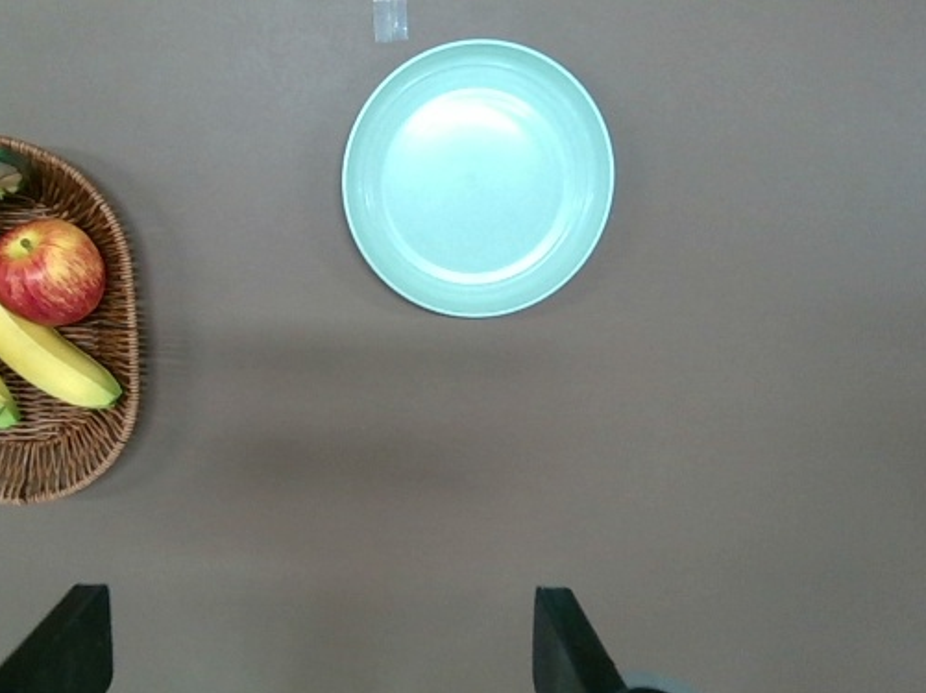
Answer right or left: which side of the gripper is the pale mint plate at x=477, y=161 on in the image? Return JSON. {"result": "right"}
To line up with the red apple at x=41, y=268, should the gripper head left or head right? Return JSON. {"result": "left"}
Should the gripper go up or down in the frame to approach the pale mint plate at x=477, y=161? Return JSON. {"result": "up"}
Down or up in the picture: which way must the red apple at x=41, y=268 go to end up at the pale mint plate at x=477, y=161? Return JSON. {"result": "up"}
